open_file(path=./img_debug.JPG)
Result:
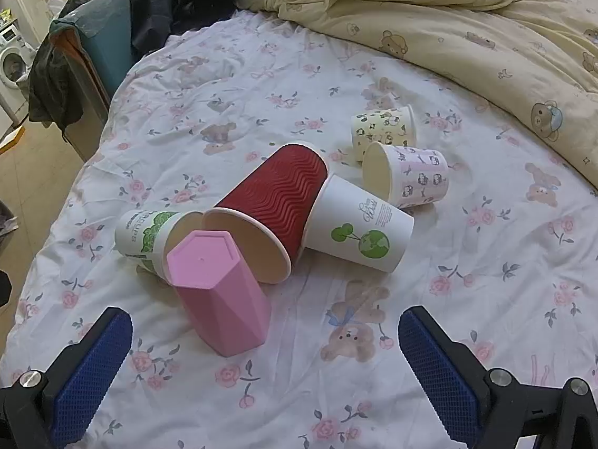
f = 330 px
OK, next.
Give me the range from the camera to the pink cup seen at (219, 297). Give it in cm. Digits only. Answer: 19.9
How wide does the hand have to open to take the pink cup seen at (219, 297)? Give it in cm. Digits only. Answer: 5.3
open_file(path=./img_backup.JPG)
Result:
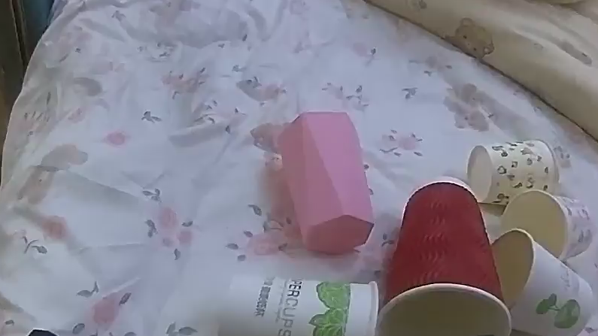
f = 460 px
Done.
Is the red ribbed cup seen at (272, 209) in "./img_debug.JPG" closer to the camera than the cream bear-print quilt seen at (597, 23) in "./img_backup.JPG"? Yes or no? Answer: yes
